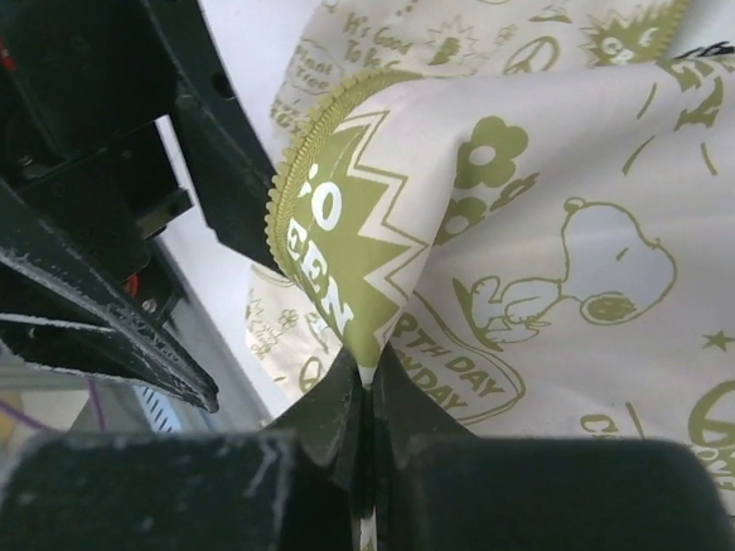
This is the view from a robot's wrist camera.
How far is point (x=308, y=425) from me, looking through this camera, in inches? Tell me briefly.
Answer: Point (x=308, y=425) has a depth from the camera of 3 in.
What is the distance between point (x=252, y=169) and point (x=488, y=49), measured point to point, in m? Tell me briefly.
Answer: From point (x=252, y=169) to point (x=488, y=49) it is 0.21 m.
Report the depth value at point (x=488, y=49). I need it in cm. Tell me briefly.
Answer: Relative to the camera, point (x=488, y=49) sits at a depth of 31 cm.
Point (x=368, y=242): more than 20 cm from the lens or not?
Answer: Nope
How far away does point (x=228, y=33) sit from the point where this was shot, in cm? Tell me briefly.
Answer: Along the camera's viewing axis, point (x=228, y=33) is 49 cm out.
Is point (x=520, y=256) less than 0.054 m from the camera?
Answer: Nope
